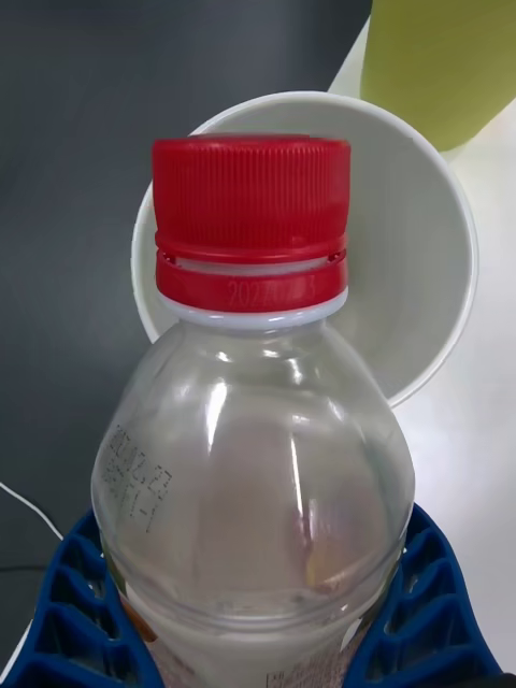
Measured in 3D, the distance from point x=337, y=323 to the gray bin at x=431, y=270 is seven inches.
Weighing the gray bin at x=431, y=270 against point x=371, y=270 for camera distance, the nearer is the gray bin at x=431, y=270.
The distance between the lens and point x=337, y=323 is nineteen inches.
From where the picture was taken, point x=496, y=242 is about nineteen inches away.
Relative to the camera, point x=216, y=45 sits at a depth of fifty-one inches.
